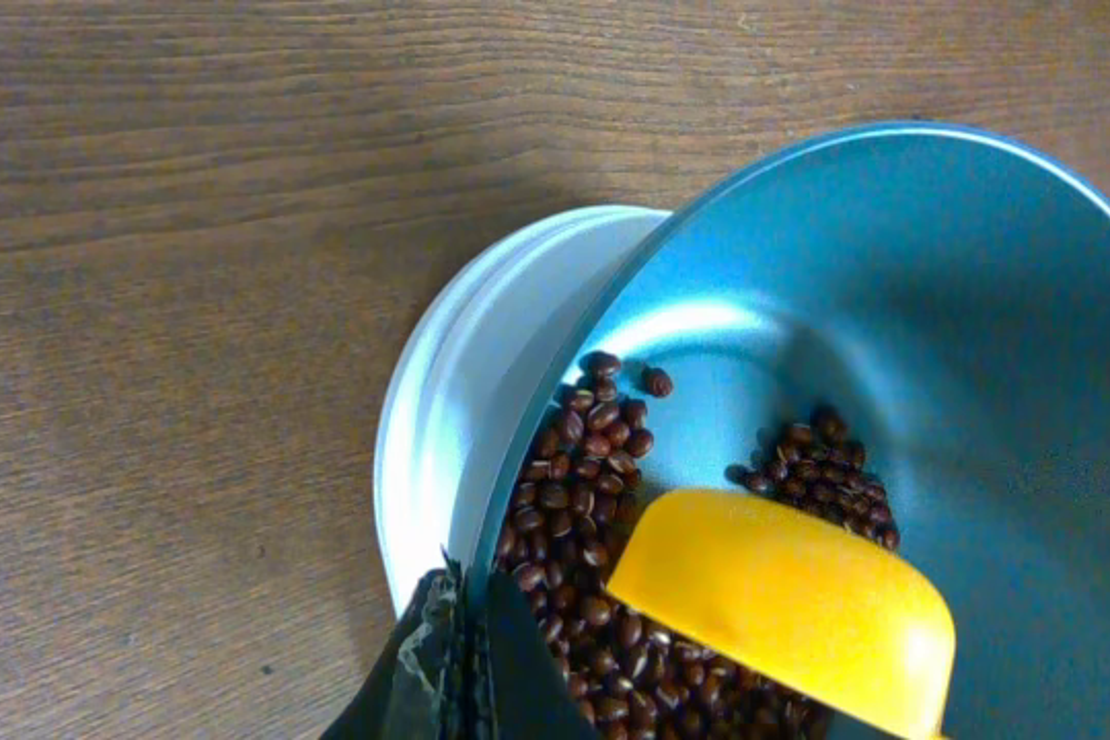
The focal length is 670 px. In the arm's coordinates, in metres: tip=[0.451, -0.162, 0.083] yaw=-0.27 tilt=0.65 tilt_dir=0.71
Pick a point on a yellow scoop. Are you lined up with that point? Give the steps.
Yellow scoop: pixel (780, 588)
Going straight down, the gripper lands at: (344, 519)
Offset right in the image ~ 0.061 m
Offset up in the image ~ -0.004 m
Image right, in the arm's axes = (cos(yaw), sin(yaw)) = (cos(-0.27), sin(-0.27)) = (0.964, -0.267)
Image up, in the arm's axes = (-sin(yaw), cos(yaw)) = (0.267, 0.964)
Move = offset right * image right + offset up * image up = 0.061 * (0.964, -0.267) + (-0.004) * (0.267, 0.964) = (0.058, -0.020) m
Target = tip + move = (0.451, -0.162) + (0.058, -0.020) = (0.509, -0.182) m
Distance to move = sqrt(0.058**2 + (-0.020)**2) = 0.061 m
Lined up (within 0.02 m)? 0.061 >= 0.02, so no
